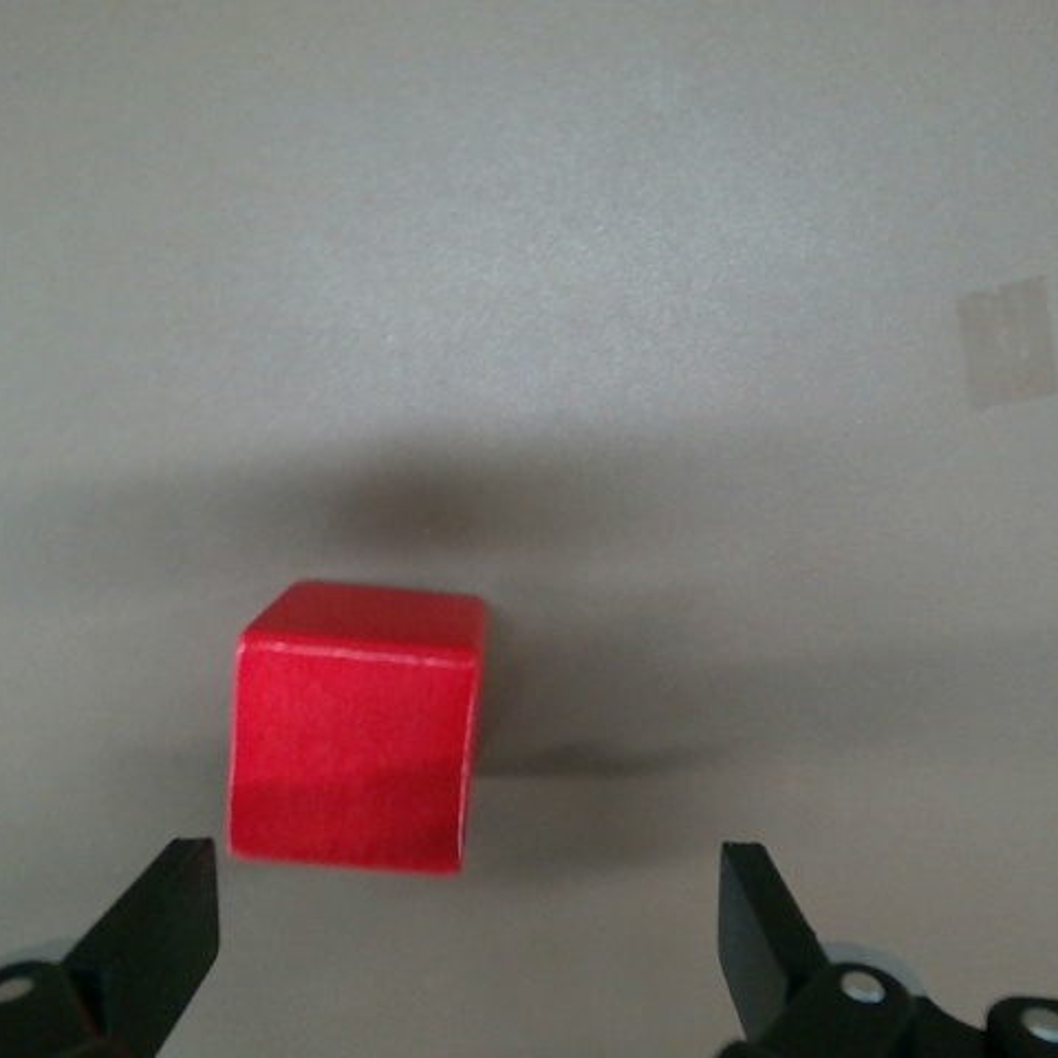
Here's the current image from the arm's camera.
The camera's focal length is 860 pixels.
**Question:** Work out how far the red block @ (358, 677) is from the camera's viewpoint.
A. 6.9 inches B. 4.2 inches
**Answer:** A

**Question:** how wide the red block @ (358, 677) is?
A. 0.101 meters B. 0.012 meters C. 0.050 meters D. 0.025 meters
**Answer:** C

